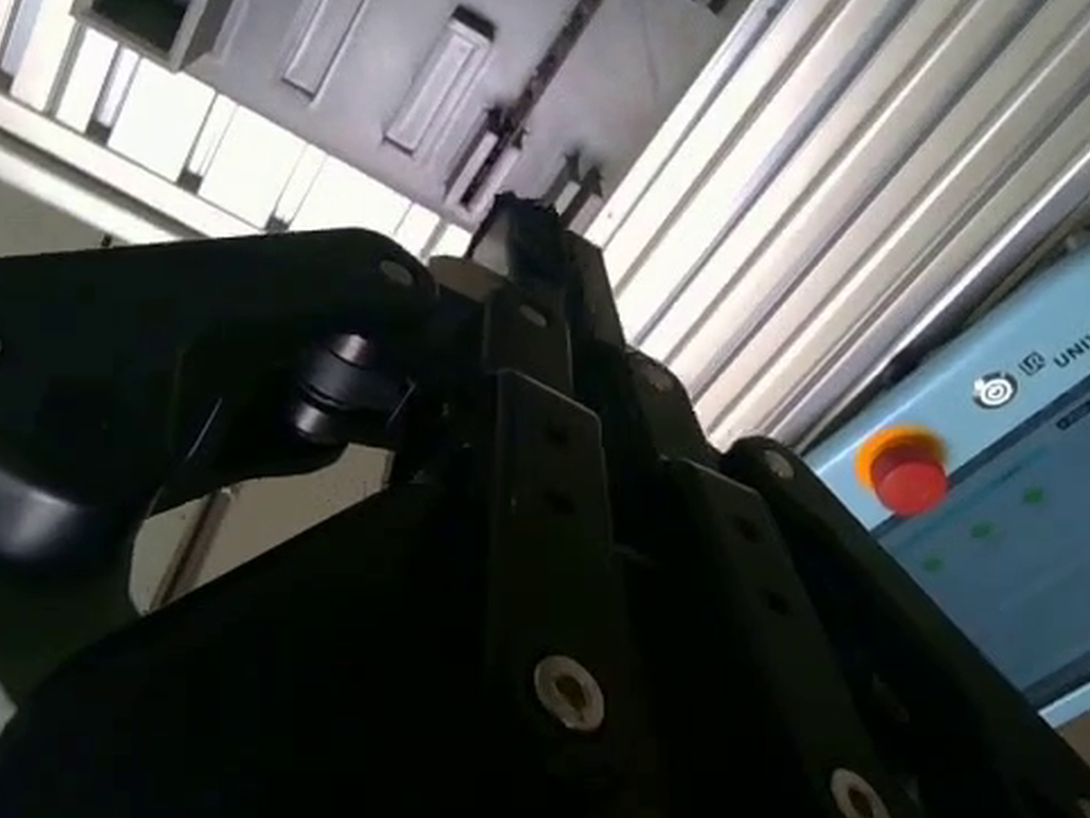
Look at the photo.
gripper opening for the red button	29mm
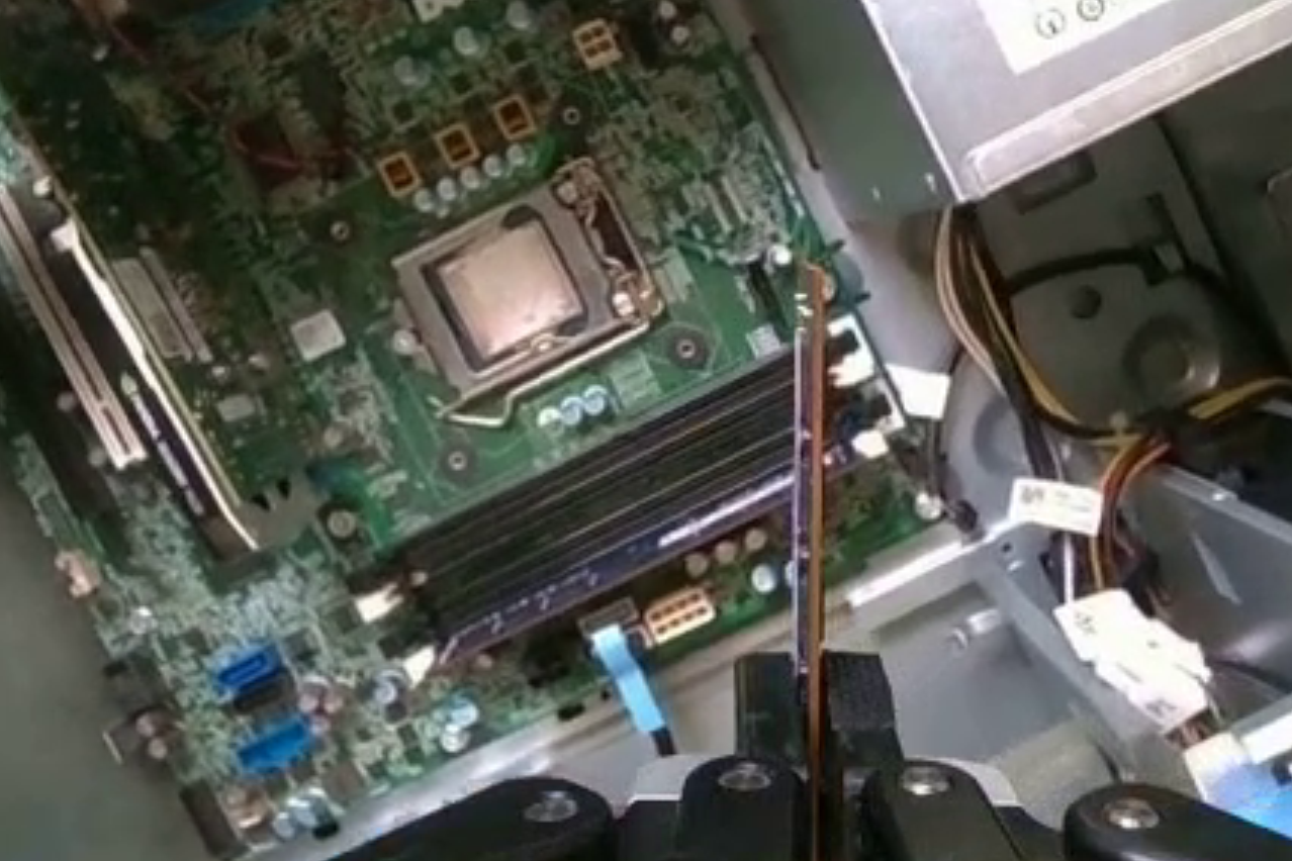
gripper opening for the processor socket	66mm
